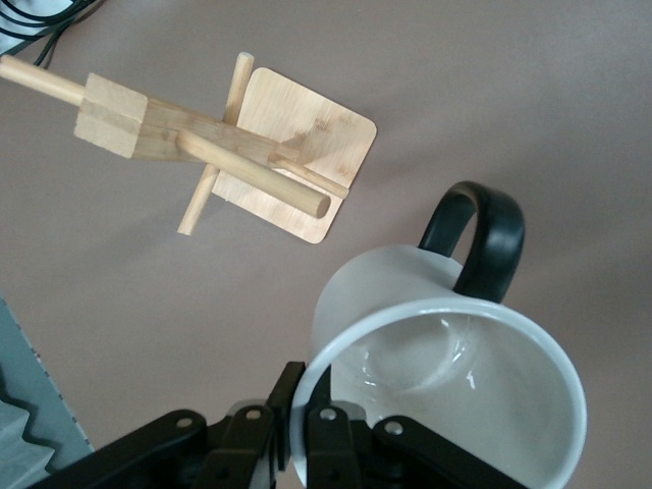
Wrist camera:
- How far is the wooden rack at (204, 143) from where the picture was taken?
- It's 17.1 centimetres away.
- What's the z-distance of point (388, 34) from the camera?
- I'd say 44.2 centimetres.
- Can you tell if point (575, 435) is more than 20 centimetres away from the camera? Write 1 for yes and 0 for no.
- 0
